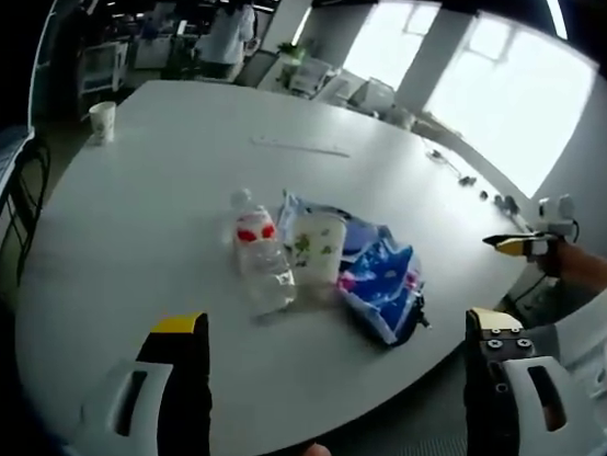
Comparing the blue snack bag near [379, 286] with the paper cup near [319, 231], which is smaller in real life?
=> paper cup
where is the blue snack bag near [379, 286] relative to the paper cup near [319, 231] in camera left/right, up/down, forward/back terms? Give it in millimeters. Count right and up and forward as positive.
=> 76, -72, 12
